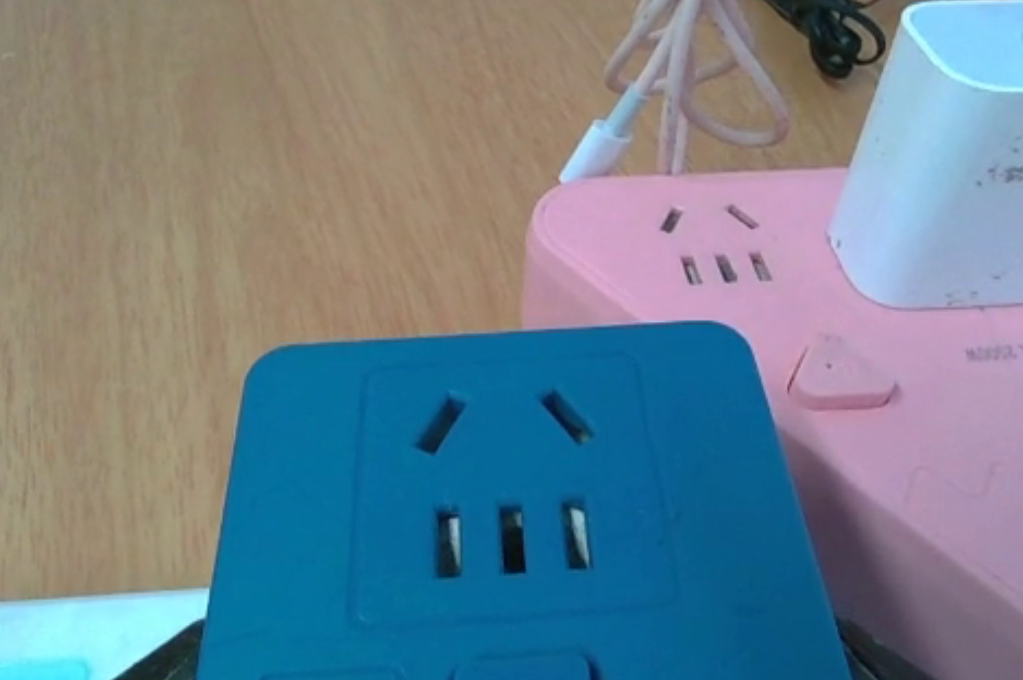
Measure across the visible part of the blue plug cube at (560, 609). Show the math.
Physical size ≈ 5.8 cm
Endpoints: (208, 609), (829, 609)
Apparent size = 829 - 208 = 621 px
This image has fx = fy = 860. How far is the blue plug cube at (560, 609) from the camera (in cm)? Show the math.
Distance = focal length * physical size / apparent size = 860 * 5.8 / 621 = 8.0 cm
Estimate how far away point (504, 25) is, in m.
0.305
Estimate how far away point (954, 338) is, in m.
0.142
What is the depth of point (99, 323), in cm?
21.6
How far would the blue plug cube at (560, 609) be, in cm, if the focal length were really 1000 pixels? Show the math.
Distance = focal length * physical size / apparent size = 1000 * 5.8 / 621 = 9.3 cm
